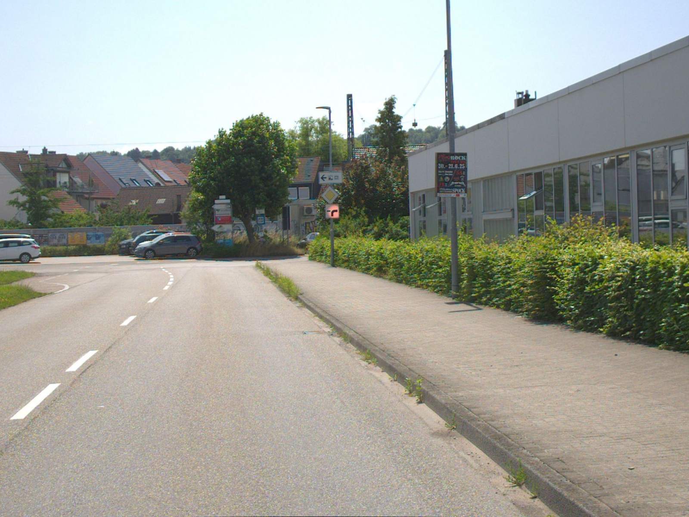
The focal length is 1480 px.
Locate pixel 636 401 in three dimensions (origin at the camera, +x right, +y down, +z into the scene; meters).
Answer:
(2.28, 1.11, 11.59)

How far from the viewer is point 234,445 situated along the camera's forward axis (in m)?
10.7

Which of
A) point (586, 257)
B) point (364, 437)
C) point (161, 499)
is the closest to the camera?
point (161, 499)

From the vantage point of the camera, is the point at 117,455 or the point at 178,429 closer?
the point at 117,455

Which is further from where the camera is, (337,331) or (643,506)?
(337,331)

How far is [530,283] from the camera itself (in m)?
23.4

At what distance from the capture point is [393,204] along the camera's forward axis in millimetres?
74176

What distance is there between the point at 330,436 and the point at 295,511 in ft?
9.73

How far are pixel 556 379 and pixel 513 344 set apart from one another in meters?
4.10

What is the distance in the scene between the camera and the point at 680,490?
7848 mm

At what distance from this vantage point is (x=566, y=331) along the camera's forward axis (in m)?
19.1

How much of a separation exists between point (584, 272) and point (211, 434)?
916 cm

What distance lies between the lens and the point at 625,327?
1741 cm

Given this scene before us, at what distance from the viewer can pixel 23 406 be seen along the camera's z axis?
13260mm

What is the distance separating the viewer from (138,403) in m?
13.3

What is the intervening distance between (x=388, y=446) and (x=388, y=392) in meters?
3.57

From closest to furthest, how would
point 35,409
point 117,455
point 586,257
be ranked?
point 117,455
point 35,409
point 586,257

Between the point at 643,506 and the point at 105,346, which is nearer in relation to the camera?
the point at 643,506

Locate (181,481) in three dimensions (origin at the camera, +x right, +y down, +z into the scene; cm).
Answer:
(-99, 136, 901)

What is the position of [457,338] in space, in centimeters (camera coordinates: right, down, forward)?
(146, 103, 1902)

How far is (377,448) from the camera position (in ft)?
34.7

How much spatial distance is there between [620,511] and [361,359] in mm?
10917

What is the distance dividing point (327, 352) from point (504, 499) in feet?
35.6
